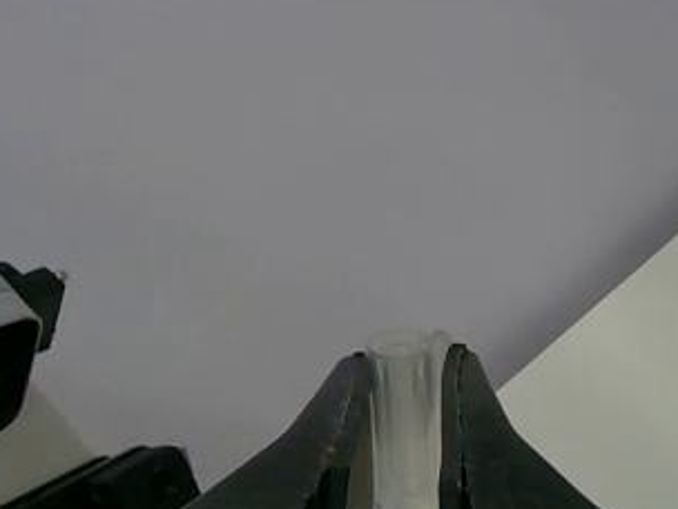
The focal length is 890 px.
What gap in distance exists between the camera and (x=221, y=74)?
52.8cm

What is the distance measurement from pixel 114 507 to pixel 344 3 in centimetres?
37.1

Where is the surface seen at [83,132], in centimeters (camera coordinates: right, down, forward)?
(-14.6, -7.0, 52.8)

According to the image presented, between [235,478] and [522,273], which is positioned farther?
[522,273]

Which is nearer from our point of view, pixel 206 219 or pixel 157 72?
pixel 157 72

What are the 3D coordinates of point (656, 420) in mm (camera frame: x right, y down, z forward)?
(193, 101, 517)

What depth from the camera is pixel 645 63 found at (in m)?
0.569

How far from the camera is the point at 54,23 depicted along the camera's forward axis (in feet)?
1.637

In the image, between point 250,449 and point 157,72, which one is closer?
point 157,72

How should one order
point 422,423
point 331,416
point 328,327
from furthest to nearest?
point 328,327 → point 422,423 → point 331,416

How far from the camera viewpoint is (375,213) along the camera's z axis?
0.583 metres

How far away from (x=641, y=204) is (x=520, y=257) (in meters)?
0.097

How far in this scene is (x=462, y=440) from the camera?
101 mm

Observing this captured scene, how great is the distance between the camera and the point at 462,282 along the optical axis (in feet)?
2.028

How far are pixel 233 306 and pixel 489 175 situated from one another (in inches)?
7.53

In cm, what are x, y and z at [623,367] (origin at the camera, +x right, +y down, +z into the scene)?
(18.8, 7.4, 56.5)

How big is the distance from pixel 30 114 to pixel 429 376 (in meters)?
0.429

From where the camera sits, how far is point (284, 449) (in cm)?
10.2

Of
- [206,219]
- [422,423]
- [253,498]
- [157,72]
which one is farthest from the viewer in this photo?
[206,219]

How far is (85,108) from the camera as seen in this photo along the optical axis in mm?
522

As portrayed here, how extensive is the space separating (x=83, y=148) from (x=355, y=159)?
6.37 inches

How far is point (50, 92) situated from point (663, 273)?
0.408 metres

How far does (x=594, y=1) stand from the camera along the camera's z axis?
1.790 ft
